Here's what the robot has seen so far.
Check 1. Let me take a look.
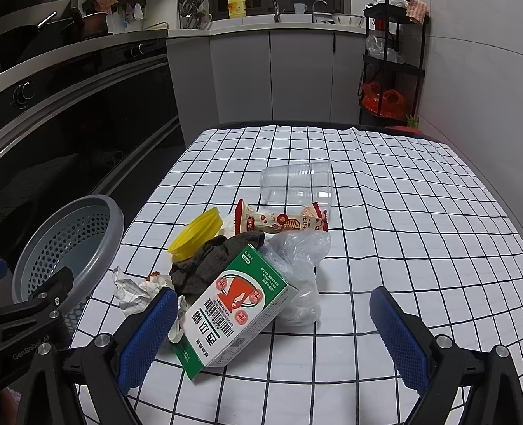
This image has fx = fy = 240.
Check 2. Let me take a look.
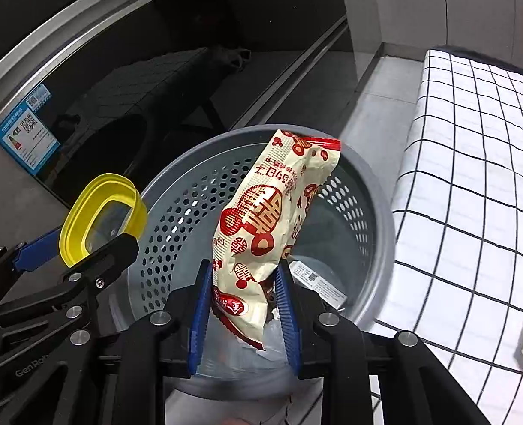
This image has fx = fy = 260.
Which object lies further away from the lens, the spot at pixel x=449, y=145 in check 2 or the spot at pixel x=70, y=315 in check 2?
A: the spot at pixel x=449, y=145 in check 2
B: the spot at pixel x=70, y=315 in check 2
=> A
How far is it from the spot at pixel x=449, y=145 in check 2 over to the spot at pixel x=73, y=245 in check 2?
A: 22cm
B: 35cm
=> B
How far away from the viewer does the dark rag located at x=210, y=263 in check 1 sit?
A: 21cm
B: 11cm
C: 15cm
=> A
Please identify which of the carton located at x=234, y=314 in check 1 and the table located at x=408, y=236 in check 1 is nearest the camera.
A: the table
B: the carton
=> B
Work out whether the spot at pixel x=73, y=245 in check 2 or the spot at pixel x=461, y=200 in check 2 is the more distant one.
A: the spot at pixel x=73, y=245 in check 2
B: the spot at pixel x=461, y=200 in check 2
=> B
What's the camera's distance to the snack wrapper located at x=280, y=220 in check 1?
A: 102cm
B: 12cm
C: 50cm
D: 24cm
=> D
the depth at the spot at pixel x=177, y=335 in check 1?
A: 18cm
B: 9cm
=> A
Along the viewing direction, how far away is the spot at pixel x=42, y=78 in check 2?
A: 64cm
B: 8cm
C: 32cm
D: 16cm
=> D
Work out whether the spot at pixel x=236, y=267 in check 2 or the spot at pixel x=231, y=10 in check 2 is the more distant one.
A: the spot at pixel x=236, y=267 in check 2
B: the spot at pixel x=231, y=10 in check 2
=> B
